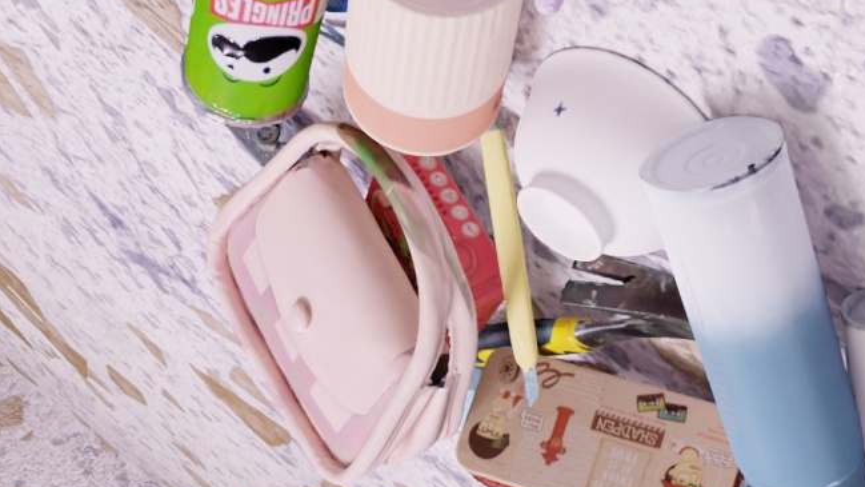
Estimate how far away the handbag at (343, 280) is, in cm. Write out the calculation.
Edges: (277, 151), (426, 451)
Actual span across the line of sight ≈ 19.6 cm
Span in pixels = √((426 − 277)² + (451 − 151)²) = 335 px
Focal length ≈ 1220 px
Depth = focal length × actual span / span in pixels = 1220 × 19.6 / 335 = 71.4 cm
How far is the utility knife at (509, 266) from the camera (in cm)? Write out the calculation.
Edges: (492, 126), (531, 402)
Actual span across the line of sight ≈ 15.6 cm
Span in pixels = √((531 − 492)² + (402 − 126)²) = 279 px
Depth = focal length × actual span / span in pixels = 1220 × 15.6 / 279 = 68.2 cm
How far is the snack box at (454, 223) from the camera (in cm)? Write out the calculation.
Edges: (403, 156), (499, 308)
Actual span across the line of sight ≈ 11.3 cm
Span in pixels = √((499 − 403)² + (308 − 156)²) = 180 px
Depth = focal length × actual span / span in pixels = 1220 × 11.3 / 180 = 76.6 cm
